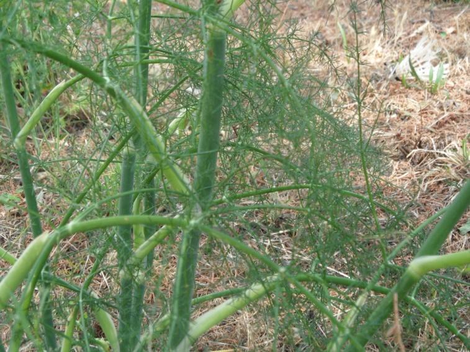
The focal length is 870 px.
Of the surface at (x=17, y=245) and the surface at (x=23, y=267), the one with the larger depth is the surface at (x=17, y=245).
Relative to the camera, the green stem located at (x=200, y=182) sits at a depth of 99 centimetres.
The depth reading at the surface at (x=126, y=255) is 105 centimetres.
